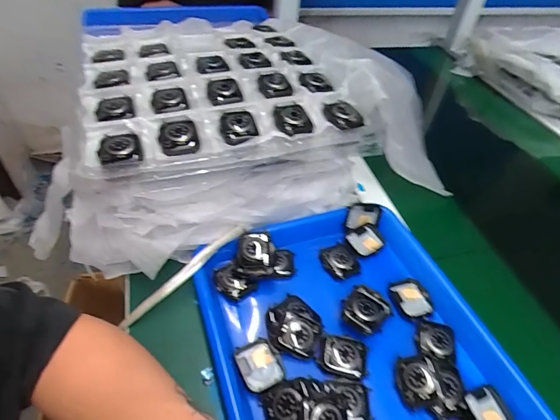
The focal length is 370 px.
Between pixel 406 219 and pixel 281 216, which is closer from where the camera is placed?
pixel 281 216

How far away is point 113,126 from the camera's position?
0.364 meters

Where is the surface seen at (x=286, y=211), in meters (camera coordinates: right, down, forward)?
(0.007, 0.002, 0.437)

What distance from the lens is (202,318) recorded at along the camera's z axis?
1.243ft

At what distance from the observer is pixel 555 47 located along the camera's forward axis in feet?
2.463

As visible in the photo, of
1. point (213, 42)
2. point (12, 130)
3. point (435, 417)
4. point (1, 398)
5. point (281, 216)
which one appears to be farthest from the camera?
point (12, 130)

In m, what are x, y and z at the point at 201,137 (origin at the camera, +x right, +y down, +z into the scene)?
(-0.077, -0.072, 0.369)

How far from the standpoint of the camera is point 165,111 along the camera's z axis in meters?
0.389

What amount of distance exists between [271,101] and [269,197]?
10.4 cm

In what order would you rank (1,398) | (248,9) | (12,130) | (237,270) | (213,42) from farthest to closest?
(12,130) > (248,9) > (213,42) > (237,270) > (1,398)

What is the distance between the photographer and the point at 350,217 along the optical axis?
0.452m

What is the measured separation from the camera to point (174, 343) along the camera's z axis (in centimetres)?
38.2

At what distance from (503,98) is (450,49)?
0.583 feet

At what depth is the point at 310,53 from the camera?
52.9 cm

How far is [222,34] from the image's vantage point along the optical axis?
0.548 meters

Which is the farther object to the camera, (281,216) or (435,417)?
(281,216)

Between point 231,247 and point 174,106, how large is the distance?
16.1 centimetres

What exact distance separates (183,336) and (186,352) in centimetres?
1.6

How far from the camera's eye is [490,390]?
12.93 inches

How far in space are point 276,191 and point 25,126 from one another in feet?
4.529

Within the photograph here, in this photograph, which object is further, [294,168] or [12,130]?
[12,130]

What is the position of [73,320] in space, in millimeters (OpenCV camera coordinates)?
(-171, 91, 308)

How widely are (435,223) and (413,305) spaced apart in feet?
0.643
